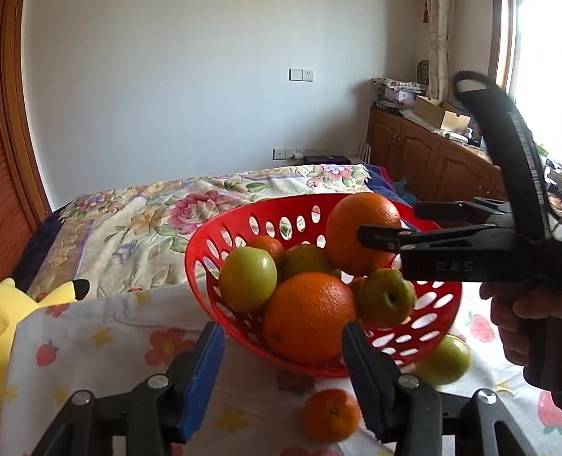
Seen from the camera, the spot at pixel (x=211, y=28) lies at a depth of 134 cm.
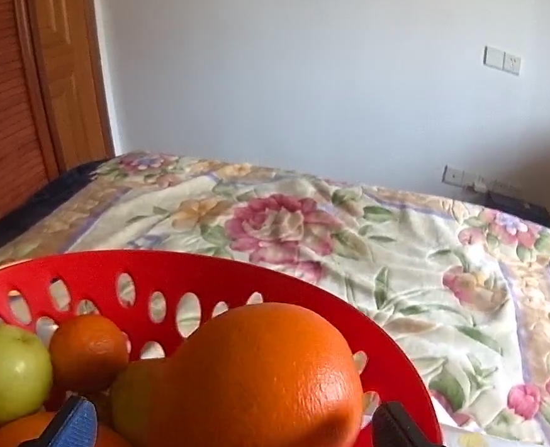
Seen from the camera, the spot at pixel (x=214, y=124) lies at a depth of 191 cm.
